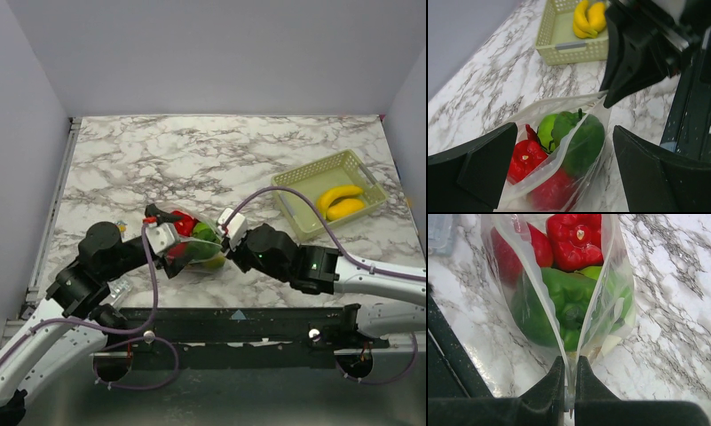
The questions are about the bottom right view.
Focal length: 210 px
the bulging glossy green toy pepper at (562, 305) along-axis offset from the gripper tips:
0.042 meters
